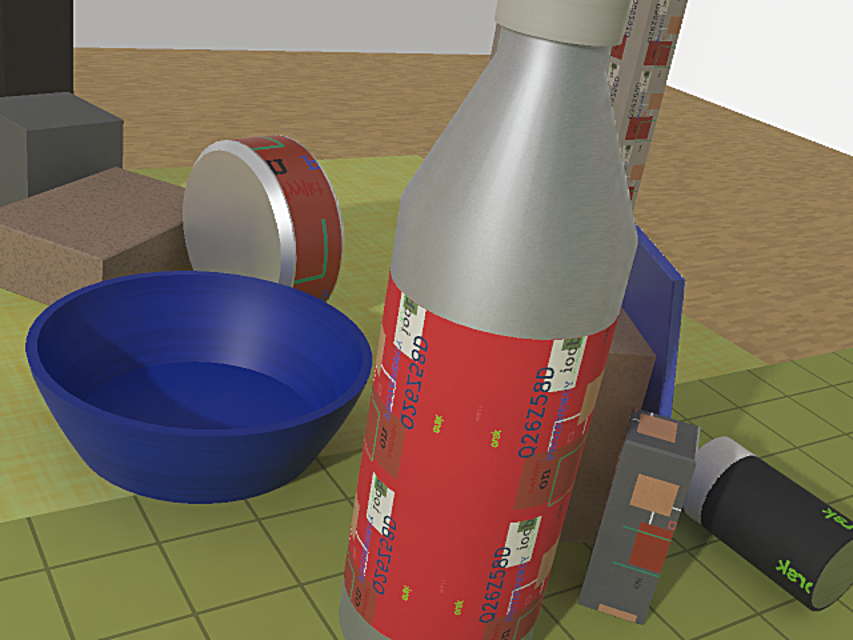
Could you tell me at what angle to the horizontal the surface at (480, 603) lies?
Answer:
90 degrees
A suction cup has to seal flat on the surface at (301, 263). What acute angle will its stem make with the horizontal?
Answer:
4 degrees
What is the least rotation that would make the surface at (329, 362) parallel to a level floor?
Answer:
68 degrees
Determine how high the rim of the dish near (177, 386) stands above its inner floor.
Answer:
34 millimetres
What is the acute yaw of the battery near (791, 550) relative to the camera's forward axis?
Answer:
39 degrees
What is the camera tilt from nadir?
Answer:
64 degrees
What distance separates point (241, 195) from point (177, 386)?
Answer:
89 millimetres
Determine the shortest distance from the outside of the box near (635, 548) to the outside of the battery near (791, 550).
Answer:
34 millimetres
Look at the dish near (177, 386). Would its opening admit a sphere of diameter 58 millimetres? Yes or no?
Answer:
yes
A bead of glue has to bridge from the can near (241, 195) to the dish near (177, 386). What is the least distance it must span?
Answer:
6 millimetres
